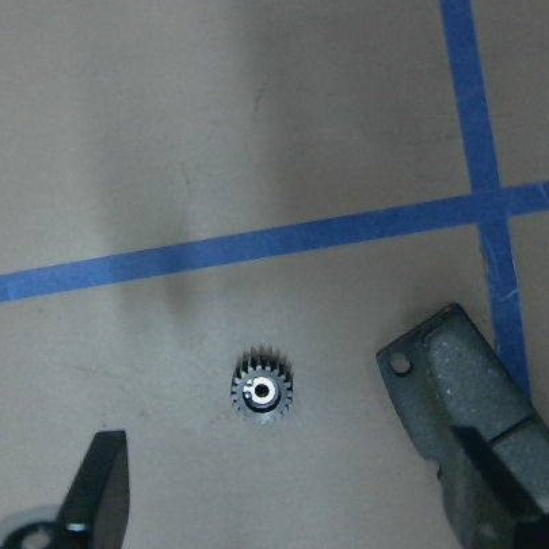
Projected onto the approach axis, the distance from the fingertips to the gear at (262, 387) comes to 6.4 cm.
